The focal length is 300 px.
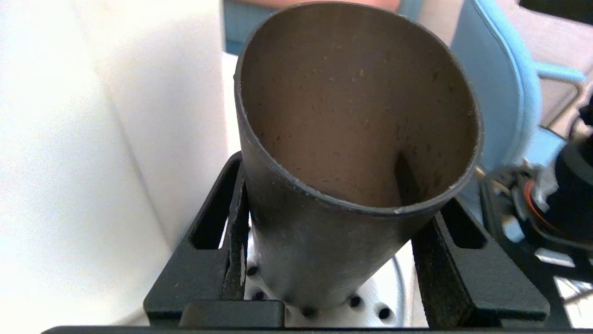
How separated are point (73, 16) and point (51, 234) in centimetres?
7.3

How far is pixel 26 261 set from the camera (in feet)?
0.343

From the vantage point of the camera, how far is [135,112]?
10.6cm

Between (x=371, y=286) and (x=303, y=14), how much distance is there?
13.3cm

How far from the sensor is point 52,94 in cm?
8.0

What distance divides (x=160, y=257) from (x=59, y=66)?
10.8cm

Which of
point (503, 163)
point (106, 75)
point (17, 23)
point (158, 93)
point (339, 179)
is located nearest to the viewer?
point (17, 23)

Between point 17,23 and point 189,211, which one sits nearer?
point 17,23

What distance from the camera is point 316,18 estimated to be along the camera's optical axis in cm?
9.7

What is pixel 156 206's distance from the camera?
138mm

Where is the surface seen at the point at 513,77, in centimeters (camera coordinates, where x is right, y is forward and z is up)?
(36.5, 50.4, 15.7)

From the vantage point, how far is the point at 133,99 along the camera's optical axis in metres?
0.104

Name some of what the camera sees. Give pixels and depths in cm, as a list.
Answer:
- cup [356, 116]: 12.2 cm

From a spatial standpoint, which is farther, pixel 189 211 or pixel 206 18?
pixel 189 211

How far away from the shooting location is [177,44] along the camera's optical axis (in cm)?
11.9

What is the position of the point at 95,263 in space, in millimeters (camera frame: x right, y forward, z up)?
(-84, 125, -39)

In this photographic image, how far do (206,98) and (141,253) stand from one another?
0.082 metres

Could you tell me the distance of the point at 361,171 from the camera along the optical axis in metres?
0.138
